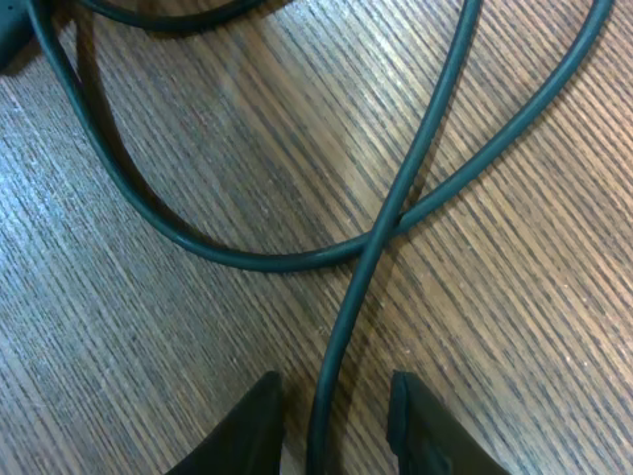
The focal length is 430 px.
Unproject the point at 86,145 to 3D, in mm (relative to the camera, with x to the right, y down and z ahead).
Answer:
(-57, -23, 110)

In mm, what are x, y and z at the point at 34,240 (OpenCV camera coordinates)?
(-69, 1, 109)

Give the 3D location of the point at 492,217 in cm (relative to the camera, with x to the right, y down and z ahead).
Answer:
(4.2, -0.5, 10.0)

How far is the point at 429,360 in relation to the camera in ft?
0.321

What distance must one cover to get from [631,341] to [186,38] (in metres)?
0.131

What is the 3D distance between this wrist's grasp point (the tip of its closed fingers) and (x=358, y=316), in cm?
1.7

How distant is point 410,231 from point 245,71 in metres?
0.057

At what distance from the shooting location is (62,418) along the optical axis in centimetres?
10.4

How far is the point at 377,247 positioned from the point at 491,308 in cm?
3.0

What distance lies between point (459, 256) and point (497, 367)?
27 mm

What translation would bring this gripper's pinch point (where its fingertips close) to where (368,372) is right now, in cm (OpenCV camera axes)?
(0.7, -0.3, 0.4)

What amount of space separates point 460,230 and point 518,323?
0.084 ft

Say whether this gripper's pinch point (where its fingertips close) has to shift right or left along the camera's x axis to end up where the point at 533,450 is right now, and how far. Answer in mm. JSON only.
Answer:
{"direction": "right", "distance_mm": 44}

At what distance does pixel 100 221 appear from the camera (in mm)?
108

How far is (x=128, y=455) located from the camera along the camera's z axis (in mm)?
102

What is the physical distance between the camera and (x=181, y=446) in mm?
101

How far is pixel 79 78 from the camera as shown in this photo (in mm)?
112

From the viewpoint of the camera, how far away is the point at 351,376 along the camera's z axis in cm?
9.9

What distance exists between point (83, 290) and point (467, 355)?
9.3cm

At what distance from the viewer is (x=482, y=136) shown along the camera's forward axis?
0.333 feet

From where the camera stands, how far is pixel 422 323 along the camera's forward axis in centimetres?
9.9

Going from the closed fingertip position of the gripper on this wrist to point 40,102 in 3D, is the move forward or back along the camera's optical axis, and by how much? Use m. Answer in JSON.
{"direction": "forward", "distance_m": 0.018}
